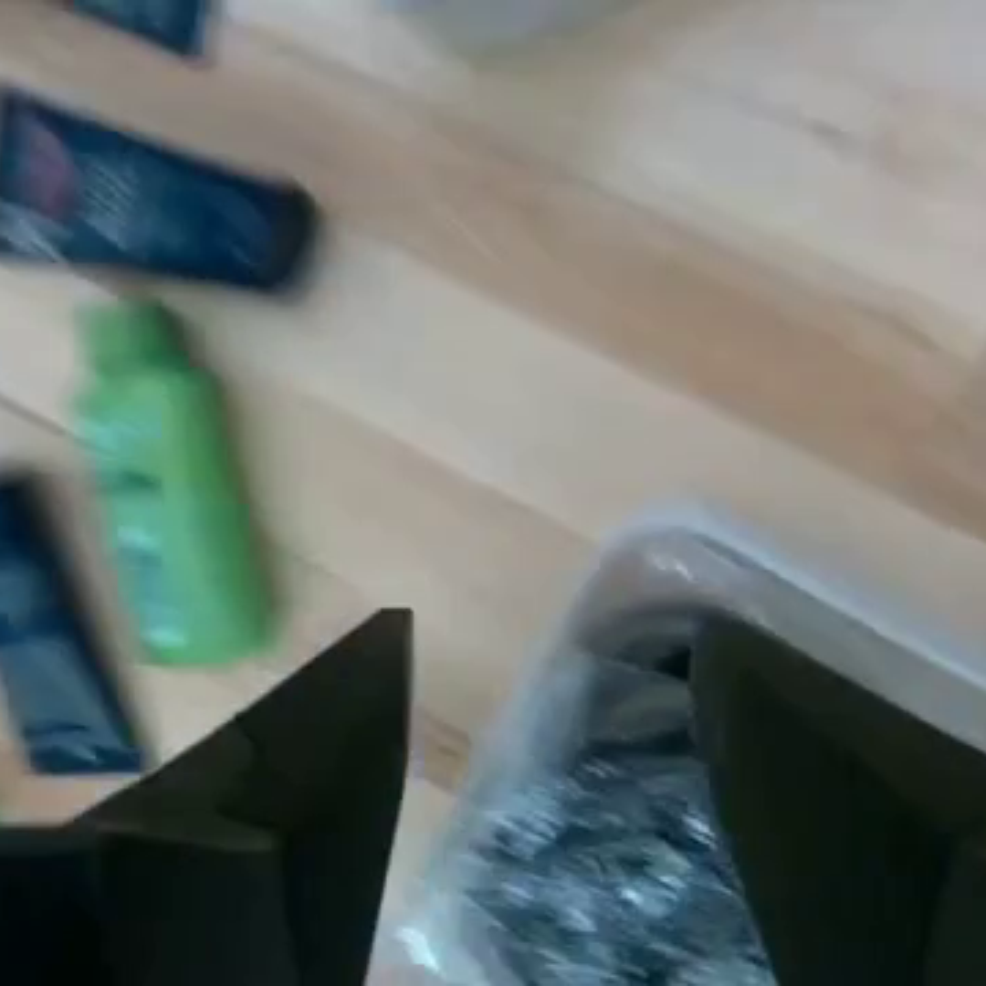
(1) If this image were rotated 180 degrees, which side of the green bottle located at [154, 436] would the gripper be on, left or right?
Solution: left
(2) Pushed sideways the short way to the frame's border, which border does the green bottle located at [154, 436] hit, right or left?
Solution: left
